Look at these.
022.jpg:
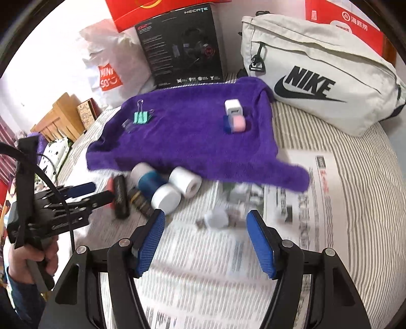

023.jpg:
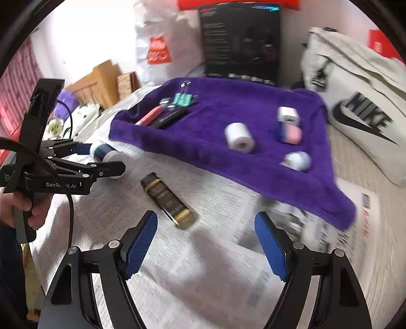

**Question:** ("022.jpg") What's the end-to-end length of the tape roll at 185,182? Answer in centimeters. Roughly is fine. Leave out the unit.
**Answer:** 4

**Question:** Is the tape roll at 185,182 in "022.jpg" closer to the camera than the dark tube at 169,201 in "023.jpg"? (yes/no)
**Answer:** no

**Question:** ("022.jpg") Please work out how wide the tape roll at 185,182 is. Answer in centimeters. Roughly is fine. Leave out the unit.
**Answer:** 3

